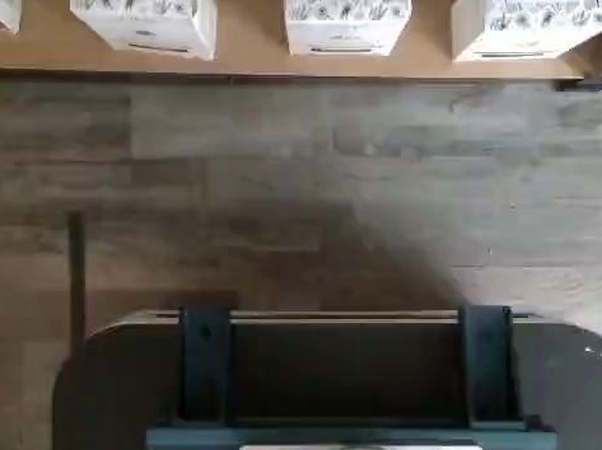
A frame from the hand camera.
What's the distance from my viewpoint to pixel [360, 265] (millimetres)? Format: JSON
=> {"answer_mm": 1004}
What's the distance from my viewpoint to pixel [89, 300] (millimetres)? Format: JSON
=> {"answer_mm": 1009}
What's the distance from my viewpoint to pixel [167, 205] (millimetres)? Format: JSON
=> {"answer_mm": 1006}
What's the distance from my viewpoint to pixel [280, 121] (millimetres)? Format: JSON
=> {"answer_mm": 1003}
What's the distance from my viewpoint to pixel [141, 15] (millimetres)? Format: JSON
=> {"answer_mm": 756}
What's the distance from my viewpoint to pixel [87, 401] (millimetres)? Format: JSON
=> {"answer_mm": 660}
